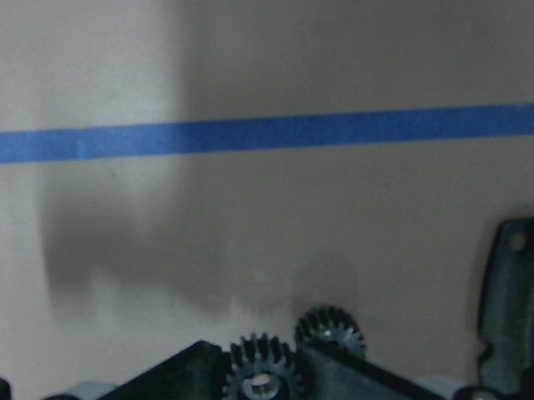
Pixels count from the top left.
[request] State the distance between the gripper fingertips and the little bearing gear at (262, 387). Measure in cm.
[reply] 2.4 cm.
